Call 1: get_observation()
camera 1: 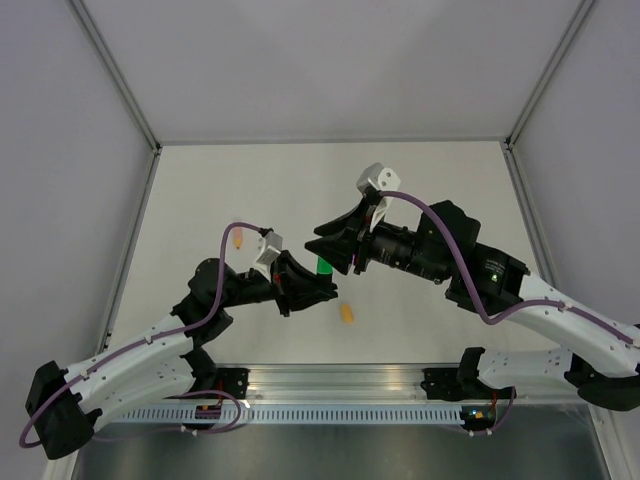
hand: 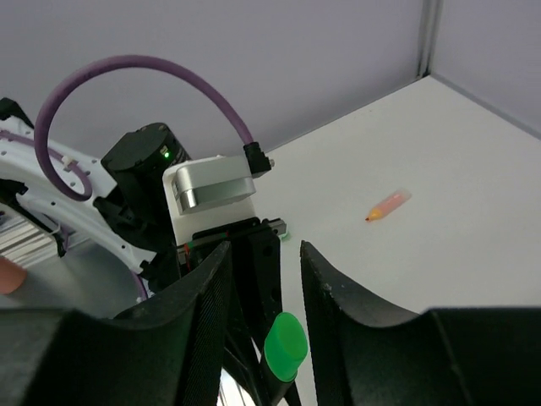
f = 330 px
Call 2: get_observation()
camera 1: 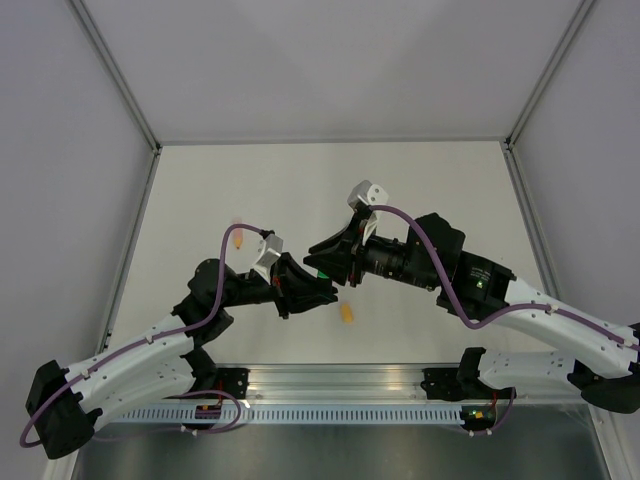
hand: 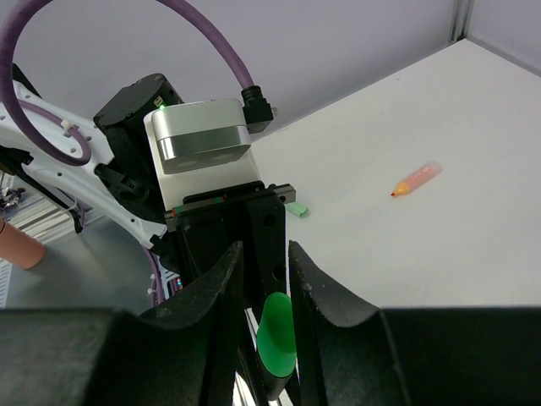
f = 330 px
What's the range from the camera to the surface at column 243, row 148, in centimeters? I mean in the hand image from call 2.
15.7 centimeters from the camera.
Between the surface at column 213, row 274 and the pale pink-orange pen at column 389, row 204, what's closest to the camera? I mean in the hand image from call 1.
The surface at column 213, row 274, I think.
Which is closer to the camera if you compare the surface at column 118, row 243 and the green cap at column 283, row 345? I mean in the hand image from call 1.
The green cap at column 283, row 345 is closest.
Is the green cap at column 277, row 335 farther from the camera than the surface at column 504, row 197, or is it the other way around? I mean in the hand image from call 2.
The farther one is the surface at column 504, row 197.
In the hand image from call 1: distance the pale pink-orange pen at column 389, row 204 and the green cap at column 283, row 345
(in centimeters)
Looks like 51.5 centimeters.
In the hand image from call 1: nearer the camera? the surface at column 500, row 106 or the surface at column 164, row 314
The surface at column 164, row 314 is nearer.
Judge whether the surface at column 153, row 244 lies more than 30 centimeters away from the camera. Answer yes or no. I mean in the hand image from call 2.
Yes.
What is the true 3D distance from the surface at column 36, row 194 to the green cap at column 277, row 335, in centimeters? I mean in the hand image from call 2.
approx 94.7 centimeters
